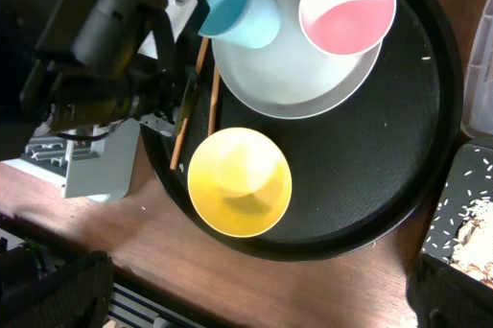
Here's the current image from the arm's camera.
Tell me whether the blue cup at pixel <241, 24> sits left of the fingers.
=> Yes.
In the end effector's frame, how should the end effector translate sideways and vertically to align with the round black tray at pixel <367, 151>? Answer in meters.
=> 0.119 meters right, then 0.069 meters down.
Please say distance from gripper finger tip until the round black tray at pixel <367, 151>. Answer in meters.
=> 0.281 meters.
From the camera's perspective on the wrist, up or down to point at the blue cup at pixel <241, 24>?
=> Up.
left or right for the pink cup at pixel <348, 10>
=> Right.
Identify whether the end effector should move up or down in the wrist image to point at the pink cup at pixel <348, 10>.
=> Up.
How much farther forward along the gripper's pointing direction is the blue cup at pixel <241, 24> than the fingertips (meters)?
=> 0.232 meters.
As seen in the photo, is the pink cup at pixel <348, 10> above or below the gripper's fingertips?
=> Above.
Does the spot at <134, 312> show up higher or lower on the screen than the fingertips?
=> Lower.
